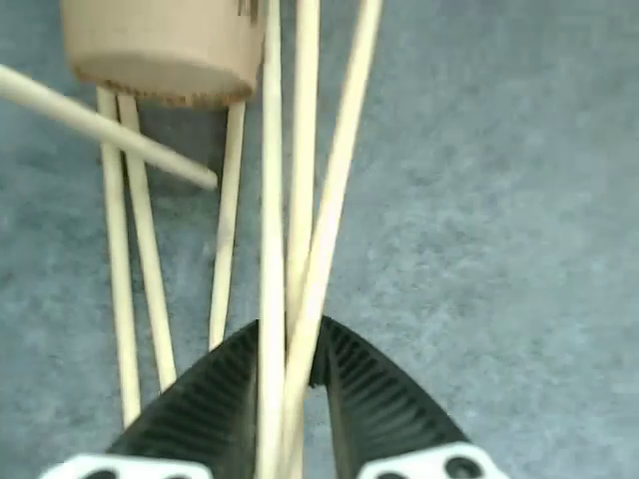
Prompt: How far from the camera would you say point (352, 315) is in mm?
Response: Approx. 171 mm.

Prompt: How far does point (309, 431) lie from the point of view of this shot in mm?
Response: Approx. 166 mm.

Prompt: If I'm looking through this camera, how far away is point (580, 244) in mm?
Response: Approx. 188 mm.

